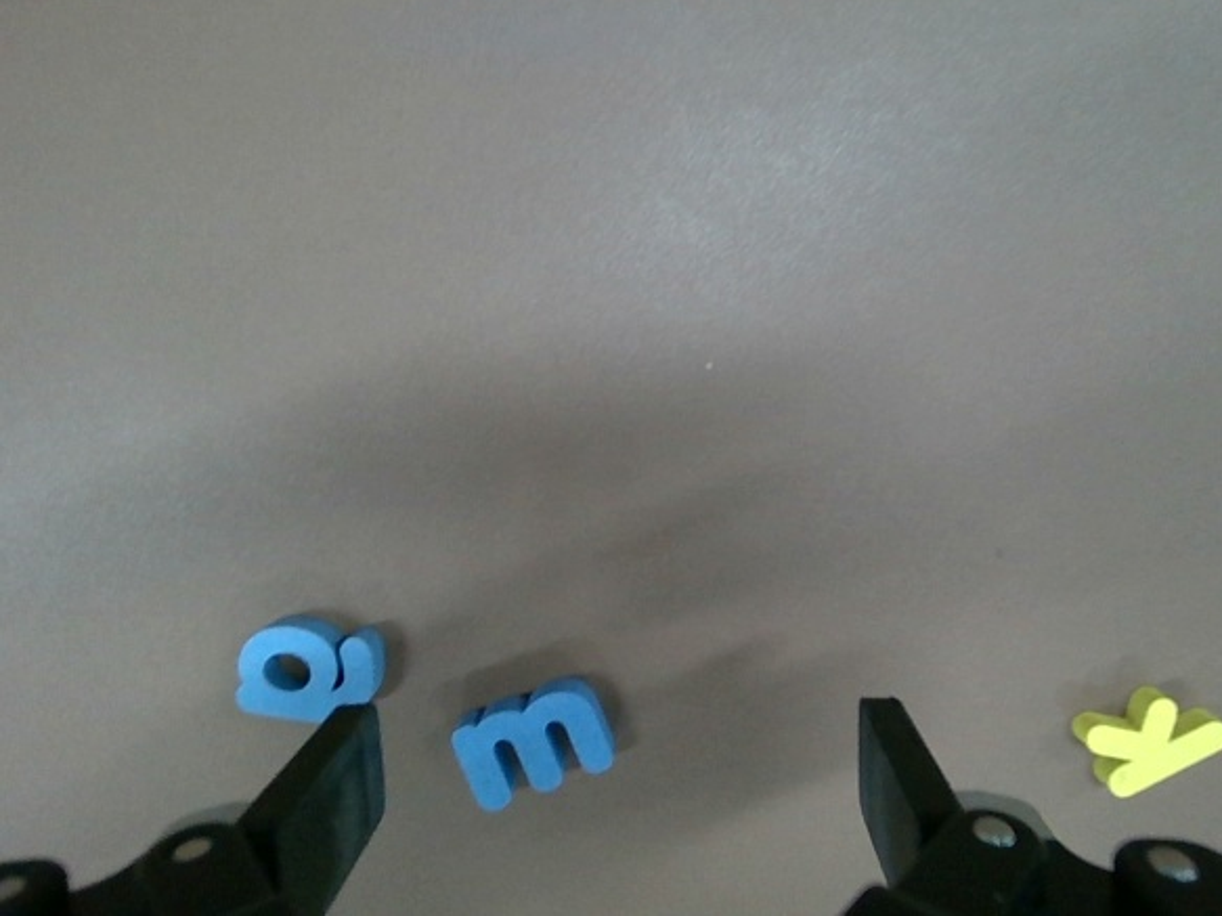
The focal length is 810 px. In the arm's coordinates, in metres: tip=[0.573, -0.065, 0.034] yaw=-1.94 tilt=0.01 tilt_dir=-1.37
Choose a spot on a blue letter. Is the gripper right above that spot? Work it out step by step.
Blue letter: at (309, 667)
Spot straight below the gripper: (629, 639)
Gap right in the image ≈ -0.080 m
Gap up in the image ≈ -0.005 m
Image right, in the arm's axes = (cos(yaw), sin(yaw)) = (cos(-1.94), sin(-1.94)) = (-0.361, -0.933)
Image up, in the arm's axes = (-sin(yaw), cos(yaw)) = (0.933, -0.361)
Move = gap right × image right + gap up × image up = -0.080 × (-0.361, -0.933) + (-0.005) × (0.933, -0.361) = (0.024, 0.076) m
Target = tip + move = (0.573, -0.065) + (0.024, 0.076) = (0.597, 0.011) m
Distance to move = √(0.024² + 0.076²) = 0.080 m
Lined up (within 0.02 m)? 0.080 ≥ 0.02, so no
